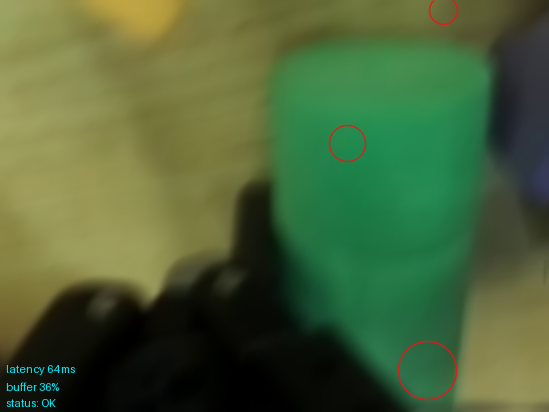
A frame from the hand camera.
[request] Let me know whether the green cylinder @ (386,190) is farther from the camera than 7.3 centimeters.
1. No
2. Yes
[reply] 2.
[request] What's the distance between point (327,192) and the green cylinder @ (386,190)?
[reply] 1.0 centimeters
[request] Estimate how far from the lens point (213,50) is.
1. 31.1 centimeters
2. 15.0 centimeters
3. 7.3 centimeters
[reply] 2.
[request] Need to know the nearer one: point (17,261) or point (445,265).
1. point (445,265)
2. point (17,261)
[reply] 1.
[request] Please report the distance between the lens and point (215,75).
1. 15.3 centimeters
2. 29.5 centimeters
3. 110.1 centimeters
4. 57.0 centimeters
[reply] 1.
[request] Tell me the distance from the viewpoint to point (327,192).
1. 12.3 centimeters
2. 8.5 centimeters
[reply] 1.
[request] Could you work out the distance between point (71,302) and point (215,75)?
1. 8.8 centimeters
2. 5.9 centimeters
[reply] 2.
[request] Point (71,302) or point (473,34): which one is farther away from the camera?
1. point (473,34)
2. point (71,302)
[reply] 1.
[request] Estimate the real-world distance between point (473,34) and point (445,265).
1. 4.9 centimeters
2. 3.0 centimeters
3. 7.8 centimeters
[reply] 1.
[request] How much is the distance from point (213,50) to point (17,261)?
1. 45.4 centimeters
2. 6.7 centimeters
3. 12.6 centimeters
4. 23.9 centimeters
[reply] 2.
